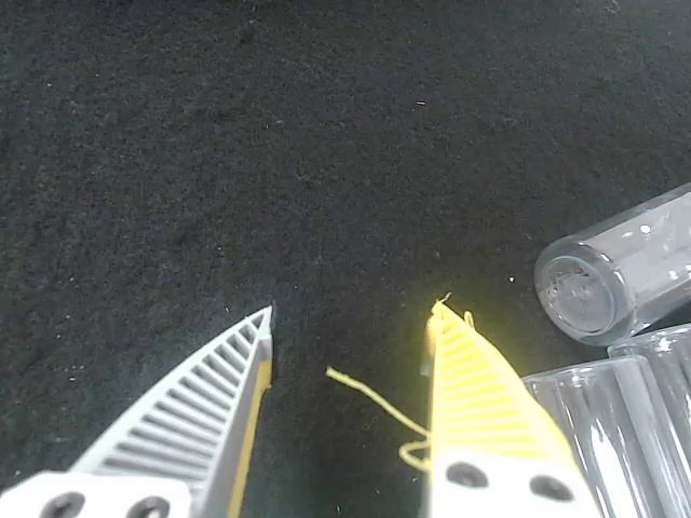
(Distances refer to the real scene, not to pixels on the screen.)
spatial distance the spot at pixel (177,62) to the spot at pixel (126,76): 22 mm
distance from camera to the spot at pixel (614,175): 237 mm
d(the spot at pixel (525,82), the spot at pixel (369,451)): 198 mm
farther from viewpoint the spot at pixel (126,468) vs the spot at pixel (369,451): The spot at pixel (369,451)
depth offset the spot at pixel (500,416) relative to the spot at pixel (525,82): -156 mm
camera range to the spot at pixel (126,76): 208 mm
